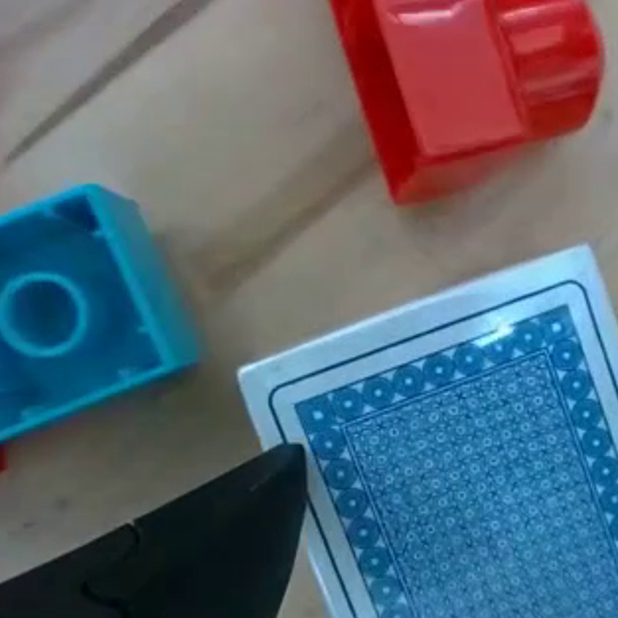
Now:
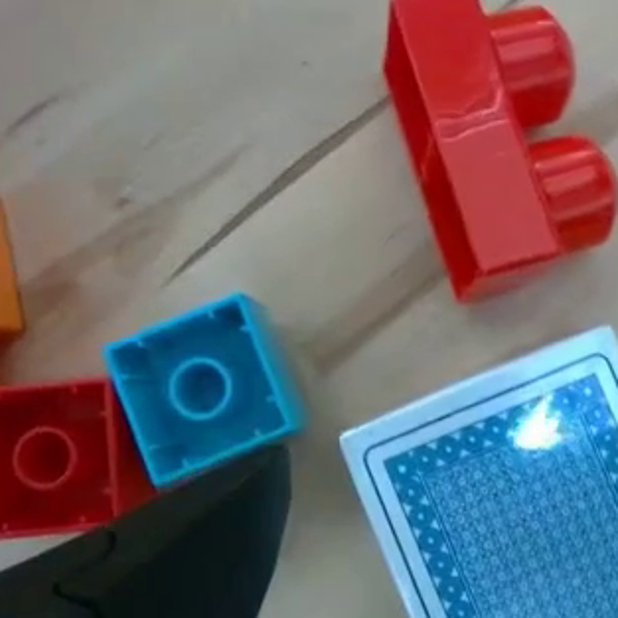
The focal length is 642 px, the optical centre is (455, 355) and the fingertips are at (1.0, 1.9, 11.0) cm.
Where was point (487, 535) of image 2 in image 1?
[421, 498]
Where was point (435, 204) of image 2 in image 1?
[362, 70]
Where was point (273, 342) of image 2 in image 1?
[144, 252]
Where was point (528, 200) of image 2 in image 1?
[488, 61]
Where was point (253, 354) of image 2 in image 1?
[114, 268]
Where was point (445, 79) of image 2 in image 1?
out of view
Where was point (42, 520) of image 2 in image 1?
out of view
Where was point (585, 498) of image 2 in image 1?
[544, 457]
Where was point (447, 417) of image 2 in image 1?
[377, 352]
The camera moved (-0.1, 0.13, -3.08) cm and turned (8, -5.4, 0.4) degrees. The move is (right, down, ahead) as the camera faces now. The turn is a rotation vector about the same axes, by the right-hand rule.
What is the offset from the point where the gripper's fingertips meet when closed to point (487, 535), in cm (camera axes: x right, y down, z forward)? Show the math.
Same point in image 1: (421, 498)
Lens distortion: small
Corrected for the turn = (421, 498) rotated by (-8, 5.4, -0.4) degrees = (483, 596)
Shift in y = 596 − 535 = 61 px
Pixels from centre = 596 − 355 = 241 px
Depth = (focal length × move down − pixels from centre × move ahead) / shift = (642 × 0.13 − 241 × (-3.08)) / 61 = (83.46 − (-742.28)) / 61 = 825.74 / 61 = 13.5 cm
Right of the camera = (x − centre x) × depth / focal length = (487 − 455) × 13.5 / 642 = 0.7 cm
Down from the camera = (y − centre y) × depth / focal length = (535 − 355) × 13.5 / 642 = 3.8 cm
From the fingertips = (right, down, depth) − fingertips = (0.7, 3.8, 13.5) − (1.0, 1.9, 11.0) = (-0.3, 1.9, 2.5) cm
Between the fingers? no
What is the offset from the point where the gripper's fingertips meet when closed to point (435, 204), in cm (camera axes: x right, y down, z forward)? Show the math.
Same point in image 1: (362, 70)
Lens distortion: small
Corrected for the turn = (362, 70) rotated by (-8, 5.4, -0.4) degrees = (425, 174)
Shift in y = 174 − 204 = -30 px
Pixels from centre = 174 − 355 = -181 px
Depth = (focal length × move down − pixels from centre × move ahead) / shift = (642 × 0.13 − (-181) × (-3.08)) / (-30) = (83.46 − 557.48) / (-30) = -474.02 / (-30) = 15.8 cm
Right of the camera = (x − centre x) × depth / focal length = (435 − 455) × 15.8 / 642 = -0.5 cm
Down from the camera = (y − centre y) × depth / focal length = (204 − 355) × 15.8 / 642 = -3.7 cm
From the fingertips = (right, down, depth) − fingertips = (-0.5, -3.7, 15.8) − (1.0, 1.9, 11.0) = (-1.5, -5.6, 4.8) cm
Between the fingers? no
